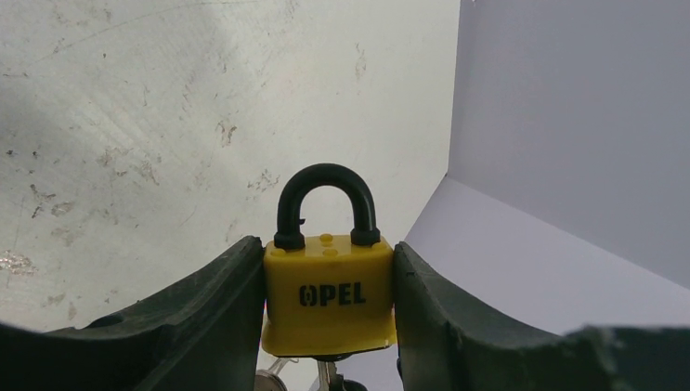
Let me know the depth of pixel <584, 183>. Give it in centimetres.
68.6
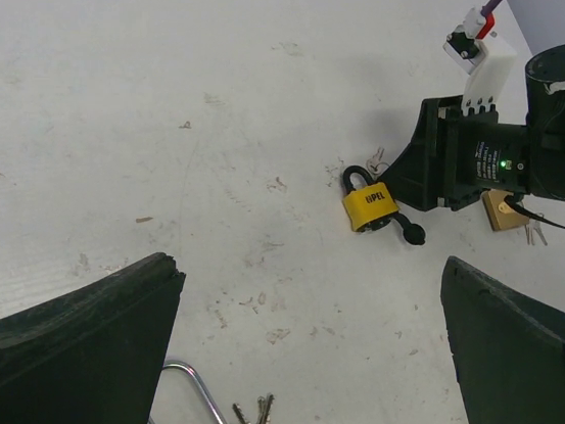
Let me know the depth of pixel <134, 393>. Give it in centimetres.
11.9
